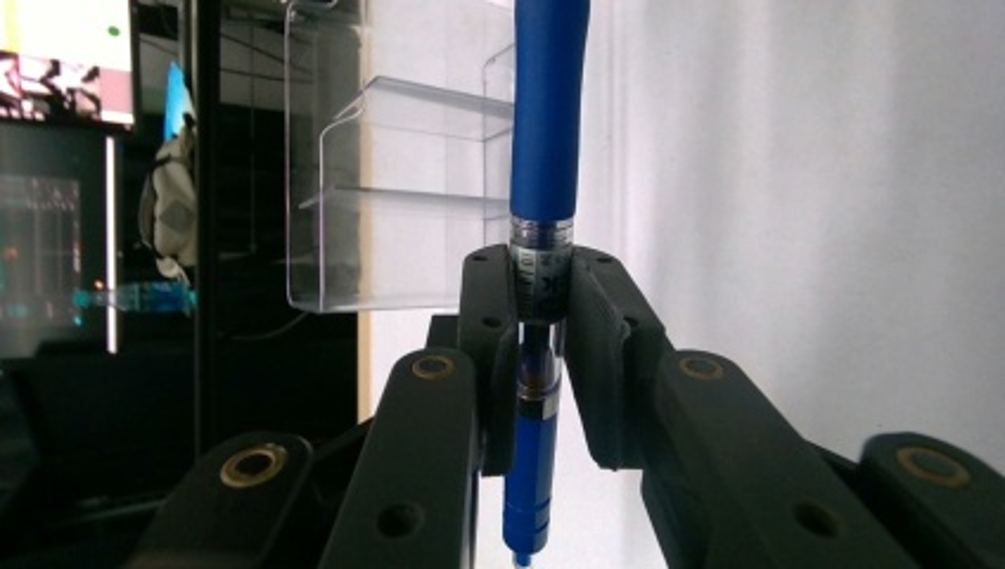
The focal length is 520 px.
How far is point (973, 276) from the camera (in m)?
0.111
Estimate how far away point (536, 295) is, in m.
0.096
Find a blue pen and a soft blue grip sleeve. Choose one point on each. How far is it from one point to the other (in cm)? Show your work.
Blue pen: at (553, 188), depth ≈ 8.6 cm
Soft blue grip sleeve: at (546, 36), depth ≈ 7.5 cm
Gap in the image plane ≈ 2.1 cm
Depth gap = 8.6 - 7.5 = 1.1 cm
Total distance = sqrt(gap in the image plane^2 + depth gap^2) = sqrt(2.1^2 + 1.1^2) = 2.4 cm
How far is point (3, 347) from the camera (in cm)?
129.5
